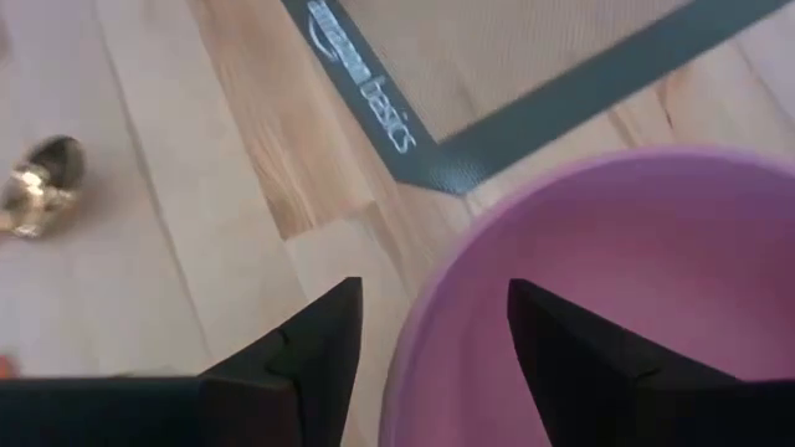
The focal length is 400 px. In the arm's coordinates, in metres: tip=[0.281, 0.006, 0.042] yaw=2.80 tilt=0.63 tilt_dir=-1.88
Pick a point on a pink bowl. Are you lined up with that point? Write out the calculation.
Pink bowl: pixel (652, 234)
Where the gripper would land if it went straight down: (429, 308)
Error right in the picture: about 0.080 m
Error up in the picture: about 0.024 m
Picture right, in the arm's axes = (cos(yaw), sin(yaw)) = (cos(2.80), sin(2.80)) = (-0.942, 0.335)
Picture up, in the arm's axes = (-sin(yaw), cos(yaw)) = (-0.335, -0.942)
Move = error right * picture right + error up * picture up = 0.080 * (-0.942, 0.335) + 0.024 * (-0.335, -0.942) = (-0.083, 0.004) m
Goal = tip + move = (0.281, 0.006) + (-0.083, 0.004) = (0.198, 0.010) m
Length of the move = sqrt((-0.083)^2 + 0.004^2) = 0.083 m
Lined up (within 0.02 m)? 0.083 >= 0.02, so no
